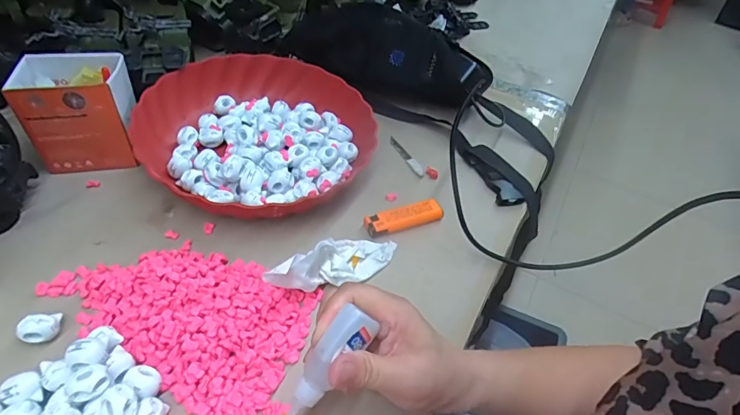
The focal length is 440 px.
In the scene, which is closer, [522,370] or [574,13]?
[522,370]

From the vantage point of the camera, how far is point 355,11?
561 mm

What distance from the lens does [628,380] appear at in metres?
0.255

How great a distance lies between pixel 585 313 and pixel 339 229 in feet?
3.913

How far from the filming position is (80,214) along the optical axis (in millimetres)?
423

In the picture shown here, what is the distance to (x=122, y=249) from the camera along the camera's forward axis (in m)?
0.402

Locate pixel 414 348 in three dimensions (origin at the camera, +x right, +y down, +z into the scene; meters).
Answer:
(0.028, 0.090, 0.279)

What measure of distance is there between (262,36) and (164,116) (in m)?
0.195

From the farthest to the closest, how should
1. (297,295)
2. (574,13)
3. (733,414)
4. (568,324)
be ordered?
(568,324) > (574,13) > (297,295) > (733,414)

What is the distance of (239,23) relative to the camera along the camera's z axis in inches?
24.10

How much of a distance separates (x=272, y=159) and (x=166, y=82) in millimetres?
161

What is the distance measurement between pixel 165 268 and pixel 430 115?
378mm

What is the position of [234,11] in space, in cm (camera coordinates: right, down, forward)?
(-18.8, -27.3, 61.0)

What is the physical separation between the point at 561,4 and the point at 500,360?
39.82 inches

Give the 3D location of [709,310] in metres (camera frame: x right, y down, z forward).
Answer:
(0.187, 0.057, 0.243)

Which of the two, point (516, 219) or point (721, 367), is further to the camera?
point (516, 219)

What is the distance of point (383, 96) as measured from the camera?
1.982 feet

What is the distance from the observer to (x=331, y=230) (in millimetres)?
457

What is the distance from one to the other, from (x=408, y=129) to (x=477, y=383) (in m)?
0.354

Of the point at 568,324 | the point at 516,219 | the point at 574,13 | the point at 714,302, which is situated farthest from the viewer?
the point at 568,324

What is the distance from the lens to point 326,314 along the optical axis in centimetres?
27.3

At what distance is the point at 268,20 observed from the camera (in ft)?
1.964

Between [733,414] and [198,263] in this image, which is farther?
[198,263]
